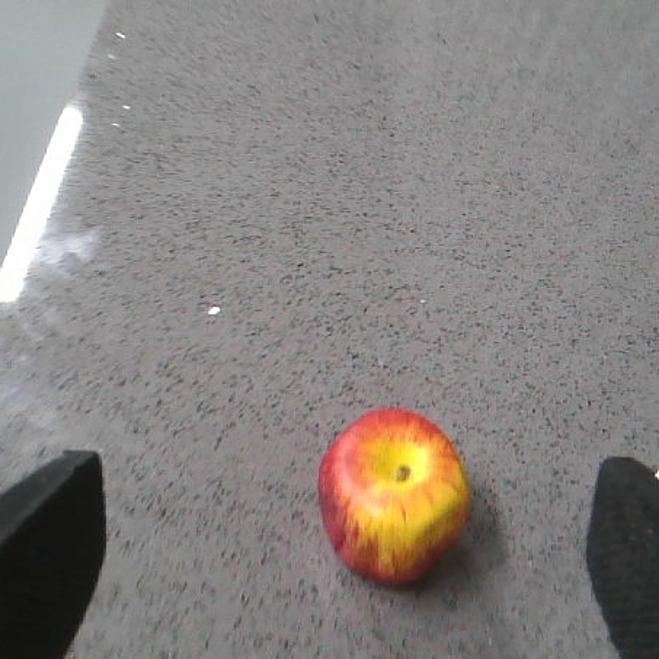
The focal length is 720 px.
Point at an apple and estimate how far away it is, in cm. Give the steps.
Position in the image: (394, 495)
Opposite edges: (337, 549), (447, 439)
Apparent size = sqrt((447 - 337)^2 + (549 - 439)^2) = 156 px
Actual size: about 7.3 cm
Distance = focal length * actual size / apparent size = 720 * 7.3 / 156 = 33.7 cm
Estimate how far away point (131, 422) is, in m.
0.398
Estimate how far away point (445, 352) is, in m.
0.461
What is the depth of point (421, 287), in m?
0.493
